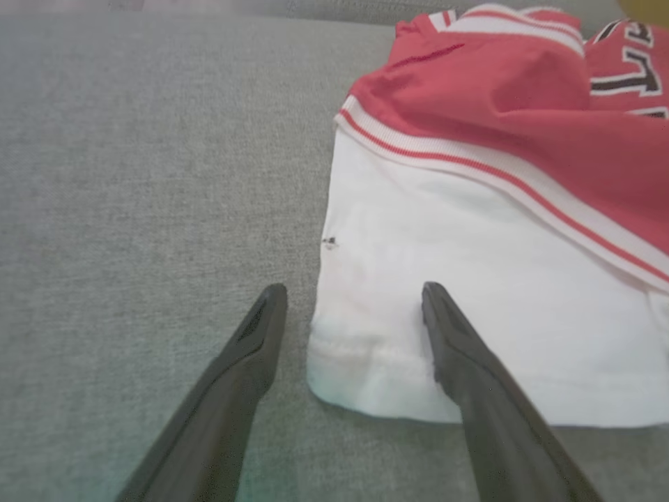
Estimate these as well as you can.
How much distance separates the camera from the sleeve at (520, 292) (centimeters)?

11.4

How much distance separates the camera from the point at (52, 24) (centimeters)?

18.9

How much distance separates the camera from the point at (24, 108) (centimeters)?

14.5

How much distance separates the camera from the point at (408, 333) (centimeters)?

10.0

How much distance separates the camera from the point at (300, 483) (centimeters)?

8.4

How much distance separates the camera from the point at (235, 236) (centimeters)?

11.9

